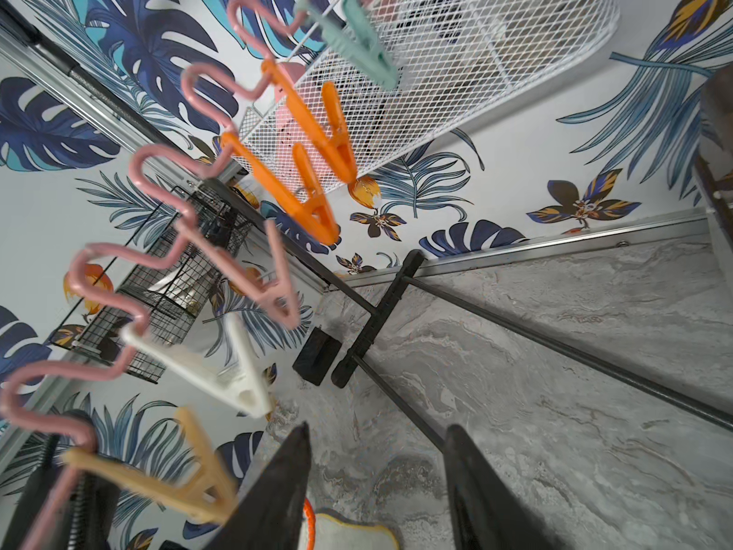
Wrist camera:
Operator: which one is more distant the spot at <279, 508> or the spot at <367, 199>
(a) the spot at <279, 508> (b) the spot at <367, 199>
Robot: b
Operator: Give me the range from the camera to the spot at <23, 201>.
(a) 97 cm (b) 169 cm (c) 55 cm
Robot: c
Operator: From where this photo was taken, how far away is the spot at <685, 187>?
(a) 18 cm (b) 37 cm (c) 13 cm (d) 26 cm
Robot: b
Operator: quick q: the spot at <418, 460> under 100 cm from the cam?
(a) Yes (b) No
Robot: a
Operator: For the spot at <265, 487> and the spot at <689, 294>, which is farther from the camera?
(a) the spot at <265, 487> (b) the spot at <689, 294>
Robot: b
